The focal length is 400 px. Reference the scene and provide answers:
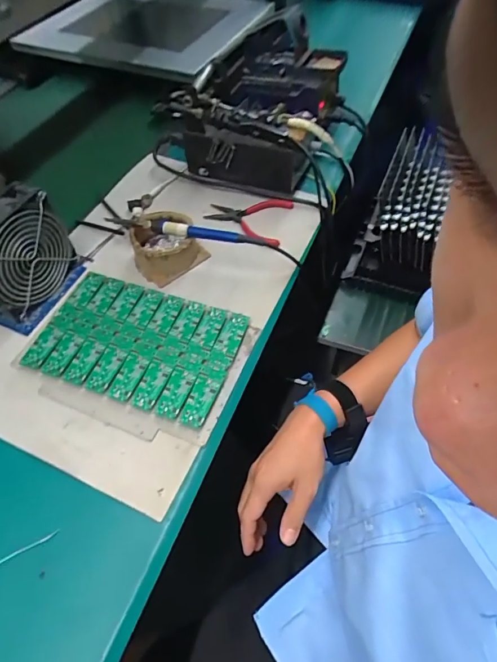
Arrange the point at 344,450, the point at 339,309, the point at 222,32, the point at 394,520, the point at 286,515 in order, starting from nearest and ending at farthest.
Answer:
the point at 394,520
the point at 286,515
the point at 344,450
the point at 339,309
the point at 222,32

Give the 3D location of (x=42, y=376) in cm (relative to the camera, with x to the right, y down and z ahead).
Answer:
(-23.1, 5.1, 45.2)

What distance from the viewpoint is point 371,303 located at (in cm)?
83.1

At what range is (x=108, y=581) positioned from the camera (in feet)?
1.158

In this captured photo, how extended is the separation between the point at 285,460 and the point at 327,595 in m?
0.177

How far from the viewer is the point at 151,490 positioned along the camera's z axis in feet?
1.279

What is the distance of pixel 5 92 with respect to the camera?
847 mm

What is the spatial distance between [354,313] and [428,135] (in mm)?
383

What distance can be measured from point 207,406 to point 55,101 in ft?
2.654

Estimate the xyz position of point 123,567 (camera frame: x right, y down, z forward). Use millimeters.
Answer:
(-111, 210, 358)

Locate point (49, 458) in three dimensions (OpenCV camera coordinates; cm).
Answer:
(-20.2, 12.9, 40.8)

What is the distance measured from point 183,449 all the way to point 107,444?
7.8 cm

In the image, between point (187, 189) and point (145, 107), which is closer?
point (187, 189)

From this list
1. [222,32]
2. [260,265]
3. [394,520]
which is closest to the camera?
[394,520]

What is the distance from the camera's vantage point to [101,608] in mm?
343

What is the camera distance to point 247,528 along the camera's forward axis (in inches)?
17.27

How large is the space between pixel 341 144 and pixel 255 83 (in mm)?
185

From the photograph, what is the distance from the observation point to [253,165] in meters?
0.600

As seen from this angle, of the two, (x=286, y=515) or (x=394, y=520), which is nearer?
(x=394, y=520)

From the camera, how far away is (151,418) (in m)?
0.423

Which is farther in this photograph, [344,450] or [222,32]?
[222,32]

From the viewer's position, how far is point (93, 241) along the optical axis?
1.965 feet

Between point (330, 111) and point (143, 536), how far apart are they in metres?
0.705
